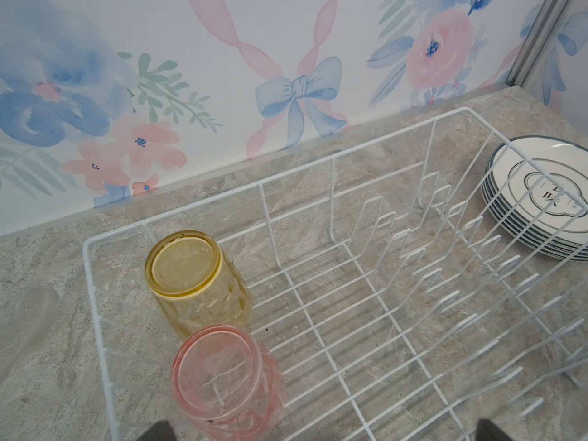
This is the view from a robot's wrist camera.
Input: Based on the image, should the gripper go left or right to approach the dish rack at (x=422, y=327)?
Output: right
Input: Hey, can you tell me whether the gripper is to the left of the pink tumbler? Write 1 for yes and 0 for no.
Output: 0
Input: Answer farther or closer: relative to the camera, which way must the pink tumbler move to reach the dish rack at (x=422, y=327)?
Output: farther
